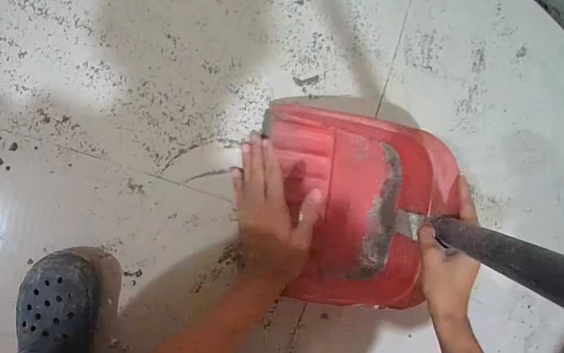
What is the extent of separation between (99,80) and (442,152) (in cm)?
43.0

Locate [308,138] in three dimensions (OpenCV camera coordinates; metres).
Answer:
(0.034, -0.049, 0.490)

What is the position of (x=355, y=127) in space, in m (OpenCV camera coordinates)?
(0.097, -0.067, 0.501)

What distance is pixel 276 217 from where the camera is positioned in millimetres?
426

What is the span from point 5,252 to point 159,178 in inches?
9.45

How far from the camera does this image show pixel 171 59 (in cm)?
46.4

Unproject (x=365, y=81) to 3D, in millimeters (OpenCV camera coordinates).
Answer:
(117, -135, 516)

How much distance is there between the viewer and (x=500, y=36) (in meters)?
0.565

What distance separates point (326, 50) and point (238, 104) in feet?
0.469

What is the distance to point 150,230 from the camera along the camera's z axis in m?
0.454

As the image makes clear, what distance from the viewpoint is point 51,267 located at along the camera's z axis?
38.2cm

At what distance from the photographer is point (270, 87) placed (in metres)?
0.488

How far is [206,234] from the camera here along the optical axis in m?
0.469

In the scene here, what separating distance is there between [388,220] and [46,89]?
492mm

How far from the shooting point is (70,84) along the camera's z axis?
435 millimetres

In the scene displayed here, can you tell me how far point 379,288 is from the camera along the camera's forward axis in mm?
460
